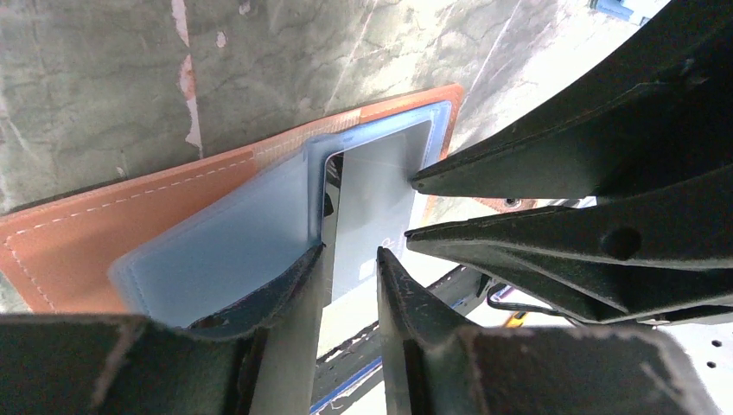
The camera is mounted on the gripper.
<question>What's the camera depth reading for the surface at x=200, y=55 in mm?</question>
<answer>86 mm</answer>
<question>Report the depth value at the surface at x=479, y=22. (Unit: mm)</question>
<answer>147 mm</answer>
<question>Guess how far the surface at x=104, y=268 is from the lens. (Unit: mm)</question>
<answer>97 mm</answer>
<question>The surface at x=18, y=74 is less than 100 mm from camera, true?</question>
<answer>yep</answer>
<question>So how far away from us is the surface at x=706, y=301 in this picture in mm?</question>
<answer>92 mm</answer>
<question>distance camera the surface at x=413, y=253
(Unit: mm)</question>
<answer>237 mm</answer>
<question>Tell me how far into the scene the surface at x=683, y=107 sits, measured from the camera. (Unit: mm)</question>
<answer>104 mm</answer>
